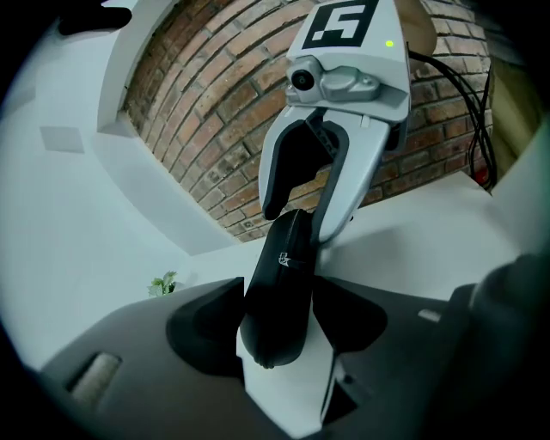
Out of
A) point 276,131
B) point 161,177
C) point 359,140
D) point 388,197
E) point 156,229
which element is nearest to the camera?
point 359,140

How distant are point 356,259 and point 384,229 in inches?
2.05

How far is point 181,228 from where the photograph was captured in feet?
1.486

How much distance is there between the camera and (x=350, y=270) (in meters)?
0.124

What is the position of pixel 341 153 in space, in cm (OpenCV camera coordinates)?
(3.9, -3.9, 6.9)

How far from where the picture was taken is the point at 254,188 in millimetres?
420

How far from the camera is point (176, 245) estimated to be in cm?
42.1

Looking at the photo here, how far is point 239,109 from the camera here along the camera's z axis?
0.868ft

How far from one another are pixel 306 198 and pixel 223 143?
0.303 metres

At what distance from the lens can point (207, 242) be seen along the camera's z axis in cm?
53.0

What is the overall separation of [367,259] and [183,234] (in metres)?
0.582

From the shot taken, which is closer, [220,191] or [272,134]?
[272,134]

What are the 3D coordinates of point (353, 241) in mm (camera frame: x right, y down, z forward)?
(94, 30, 144)

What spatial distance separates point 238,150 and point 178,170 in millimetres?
295

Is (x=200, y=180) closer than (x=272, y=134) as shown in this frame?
No

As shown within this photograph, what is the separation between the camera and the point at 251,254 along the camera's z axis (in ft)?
0.782

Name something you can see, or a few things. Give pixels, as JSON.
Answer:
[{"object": "glasses case", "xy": [282, 283]}]

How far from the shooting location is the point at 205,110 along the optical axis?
271mm
